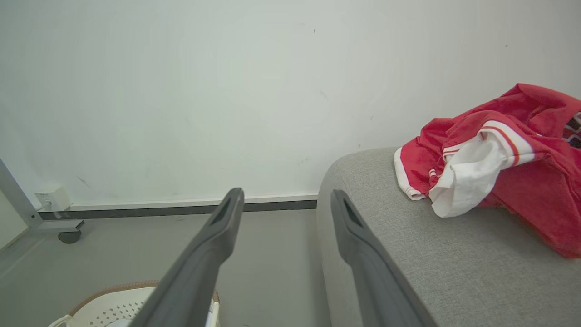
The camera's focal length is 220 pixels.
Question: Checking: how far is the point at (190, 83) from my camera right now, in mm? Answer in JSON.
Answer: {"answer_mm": 645}

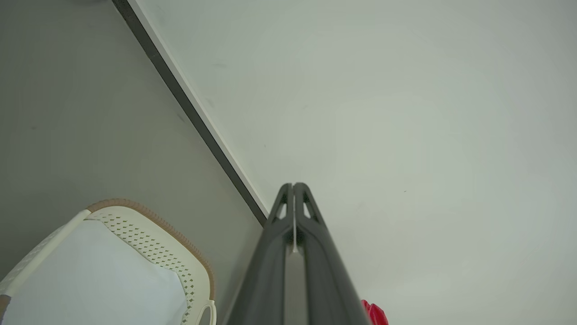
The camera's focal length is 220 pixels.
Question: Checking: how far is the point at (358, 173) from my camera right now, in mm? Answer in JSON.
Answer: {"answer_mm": 760}

